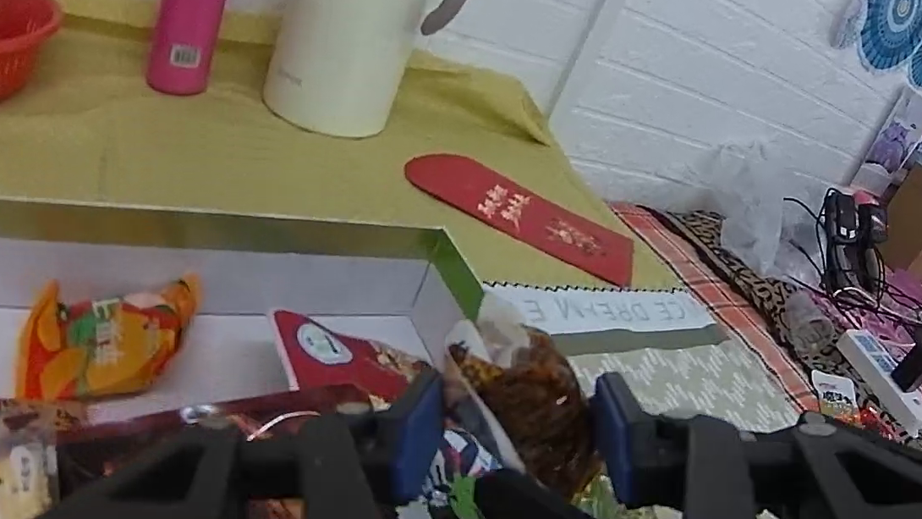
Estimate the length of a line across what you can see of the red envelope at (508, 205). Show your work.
Real size ~ 23.4 cm
Edge pixels: (413, 158), (632, 268)
Apparent size = sqrt((632 - 413)**2 + (268 - 158)**2) = 245 px
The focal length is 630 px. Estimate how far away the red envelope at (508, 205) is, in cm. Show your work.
Distance = focal length * real size / apparent size = 630 * 23.4 / 245 = 60.2 cm
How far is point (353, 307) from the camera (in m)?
0.37
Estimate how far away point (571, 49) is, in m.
0.80
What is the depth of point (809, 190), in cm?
111.7
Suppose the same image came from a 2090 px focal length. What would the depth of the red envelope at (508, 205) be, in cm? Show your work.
Distance = focal length * real size / apparent size = 2090 * 23.4 / 245 = 199.6 cm
